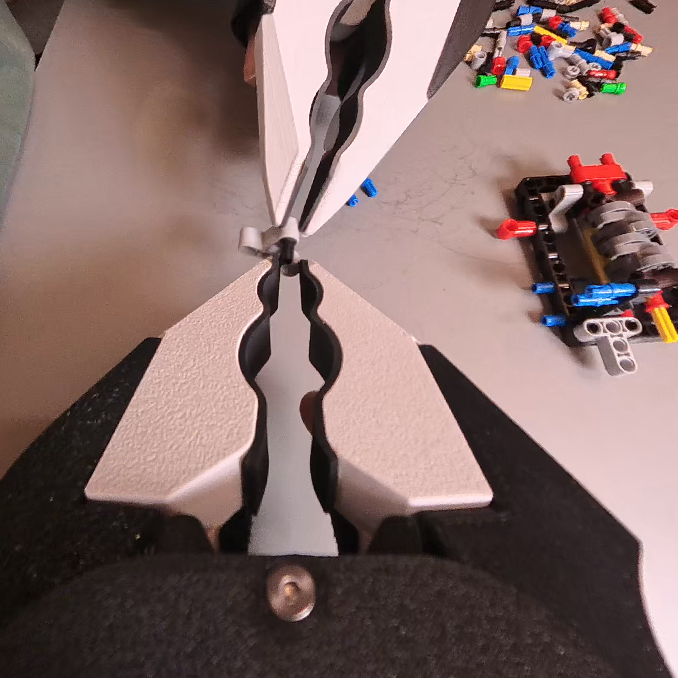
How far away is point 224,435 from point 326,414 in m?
0.019

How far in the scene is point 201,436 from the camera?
72 mm

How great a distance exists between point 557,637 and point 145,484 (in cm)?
5.6

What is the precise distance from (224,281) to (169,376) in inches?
4.81

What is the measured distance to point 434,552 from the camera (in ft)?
0.214

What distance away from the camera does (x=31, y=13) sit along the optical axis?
0.888 ft

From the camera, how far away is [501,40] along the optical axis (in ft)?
0.863

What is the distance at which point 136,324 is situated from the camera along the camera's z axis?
0.186m

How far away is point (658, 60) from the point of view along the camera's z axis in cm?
27.2

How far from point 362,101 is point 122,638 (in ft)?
0.479

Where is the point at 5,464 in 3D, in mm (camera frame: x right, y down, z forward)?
(-137, 51, 161)

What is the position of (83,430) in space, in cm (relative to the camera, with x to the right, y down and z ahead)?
(-4.6, 1.6, 7.1)

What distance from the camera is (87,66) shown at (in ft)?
0.787

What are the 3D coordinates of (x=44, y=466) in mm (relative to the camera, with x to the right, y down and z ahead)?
(-48, 21, 65)

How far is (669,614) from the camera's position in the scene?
0.552ft

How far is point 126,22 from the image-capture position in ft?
0.842
